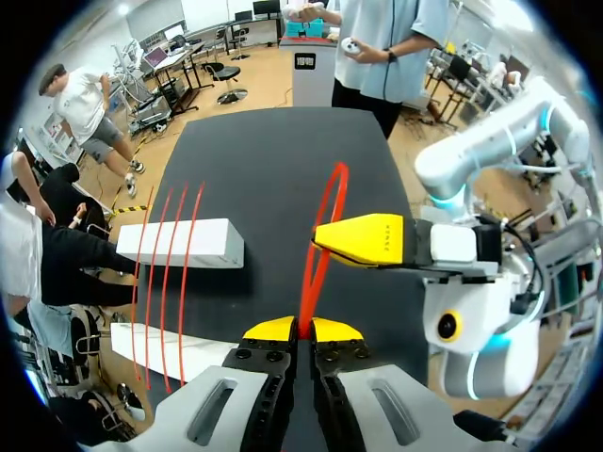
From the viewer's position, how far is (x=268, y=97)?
5.959ft

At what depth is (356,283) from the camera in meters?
0.388

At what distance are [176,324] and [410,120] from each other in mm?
2513

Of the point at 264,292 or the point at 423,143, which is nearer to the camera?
the point at 264,292

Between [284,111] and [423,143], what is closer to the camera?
[284,111]

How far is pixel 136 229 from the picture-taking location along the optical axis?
0.297 m

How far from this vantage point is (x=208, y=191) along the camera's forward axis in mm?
456

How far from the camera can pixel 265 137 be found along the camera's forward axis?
527 mm

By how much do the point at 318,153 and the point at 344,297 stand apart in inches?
14.39

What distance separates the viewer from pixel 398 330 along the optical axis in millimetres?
352

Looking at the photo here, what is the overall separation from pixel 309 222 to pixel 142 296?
0.453 m

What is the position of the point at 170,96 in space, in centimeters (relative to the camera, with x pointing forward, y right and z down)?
(160.1, -168.7, -169.6)

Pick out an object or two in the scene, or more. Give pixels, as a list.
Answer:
- thin red tape (309, 286)

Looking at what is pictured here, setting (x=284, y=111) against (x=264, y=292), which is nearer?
(x=264, y=292)

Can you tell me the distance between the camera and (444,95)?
7.128 feet

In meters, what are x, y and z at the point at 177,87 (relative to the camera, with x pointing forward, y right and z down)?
(1.629, -1.639, -1.866)

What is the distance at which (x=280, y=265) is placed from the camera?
1.304 ft

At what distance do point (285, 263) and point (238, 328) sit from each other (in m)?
0.165
